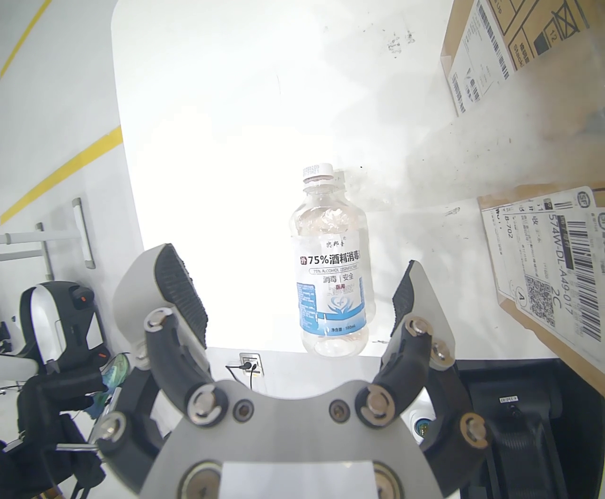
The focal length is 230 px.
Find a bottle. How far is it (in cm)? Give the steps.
Pixel: (326, 226)
Edges: (323, 163), (338, 357)
Size in pixels = sqrt((338 - 323)^2 + (357 - 163)^2) = 195 px
Real size: about 17.3 cm
Depth = focal length * real size / size in pixels = 230 * 17.3 / 195 = 20.4 cm
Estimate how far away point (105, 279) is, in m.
1.388
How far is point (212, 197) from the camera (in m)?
0.299
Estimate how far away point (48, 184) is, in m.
1.504
